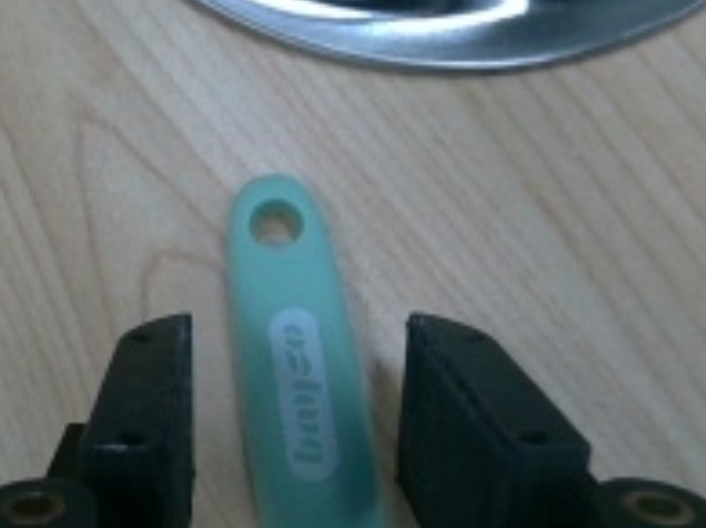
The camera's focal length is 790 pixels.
Question: Estimate the camera's range to the teal handle near (302, 439). [cm]
Answer: 11.1 centimetres

Question: Estimate the camera's range to the spot at (48, 189). [cm]
Answer: 12.5 centimetres

Question: Estimate the camera's range to the spot at (635, 171). [cm]
Answer: 13.4 centimetres

Question: Estimate the camera's range to the spot at (526, 186). [cm]
Answer: 13.2 centimetres

Question: Estimate the camera's range to the spot at (552, 146). [cm]
Answer: 13.4 centimetres

Question: Estimate the camera's range to the spot at (52, 103). [cm]
Answer: 12.9 centimetres

Question: How far is the spot at (635, 171) to the teal handle near (302, 439) (cm)?
Answer: 6.9 centimetres

